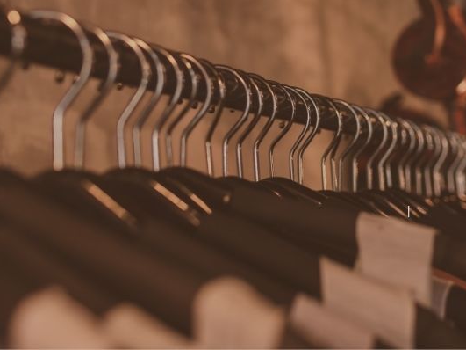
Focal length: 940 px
the hanger hook at (74, 86) camera range - 56.4 cm.
the hanger hook at (74, 86) size along longest axis - 9.0 cm.
